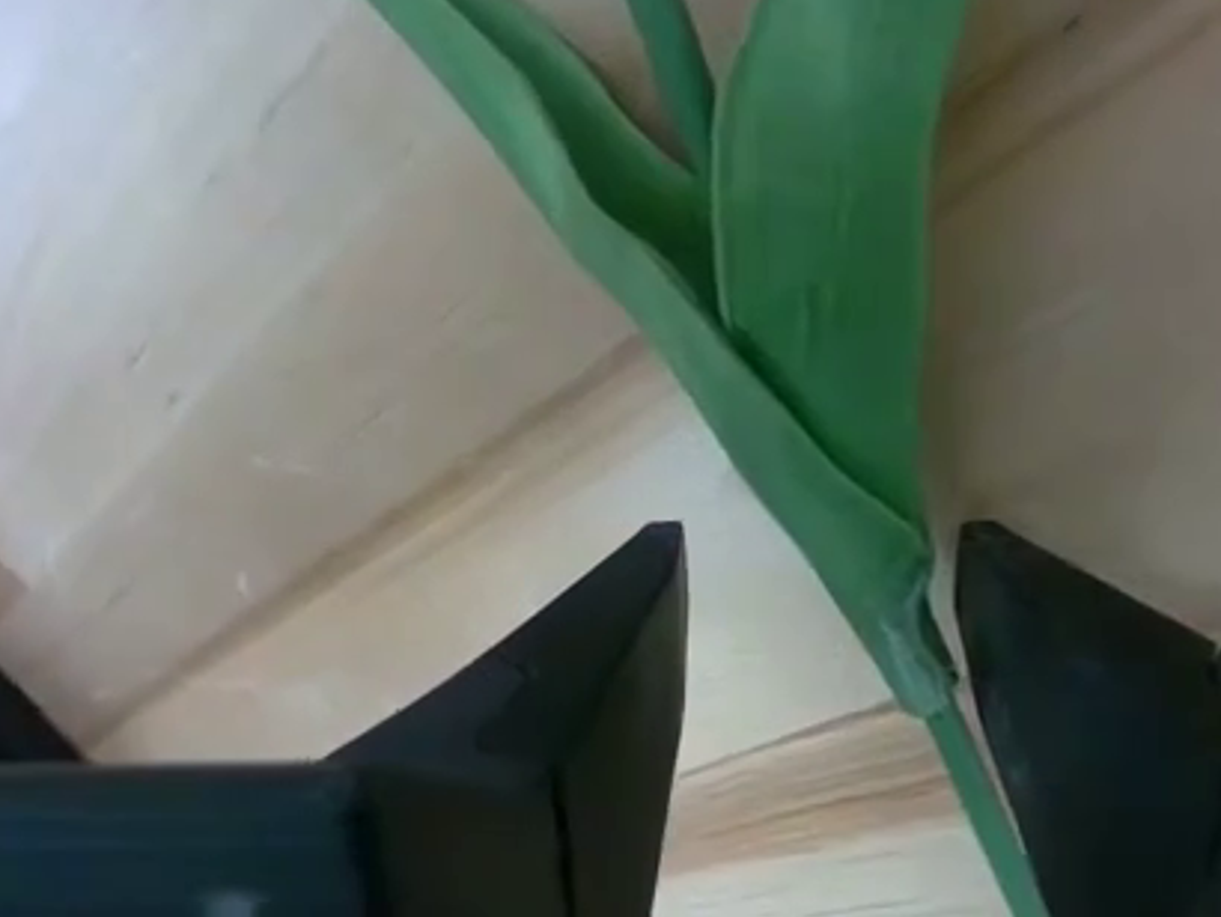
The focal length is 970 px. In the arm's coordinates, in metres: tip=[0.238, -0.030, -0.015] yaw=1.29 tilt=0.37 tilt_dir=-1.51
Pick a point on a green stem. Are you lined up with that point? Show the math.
Green stem: at (948, 727)
Going straight down, the gripper lands at: (830, 567)
Error right in the image ≈ 0.016 m
Error up in the image ≈ -0.013 m
Image right, in the arm's axes = (cos(yaw), sin(yaw)) = (cos(1.29), sin(1.29)) = (0.277, 0.961)
Image up, in the arm's axes = (-sin(yaw), cos(yaw)) = (-0.961, 0.277)
Move = error right × image right + error up × image up = 0.016 × (0.277, 0.961) + (-0.013) × (-0.961, 0.277) = (0.017, 0.012) m
Goal = tip + move = (0.238, -0.030) + (0.017, 0.012) = (0.255, -0.018) m
Length of the move = √(0.017² + 0.012²) = 0.021 m
Lined up (within 0.02 m)? 0.021 ≥ 0.02, so no
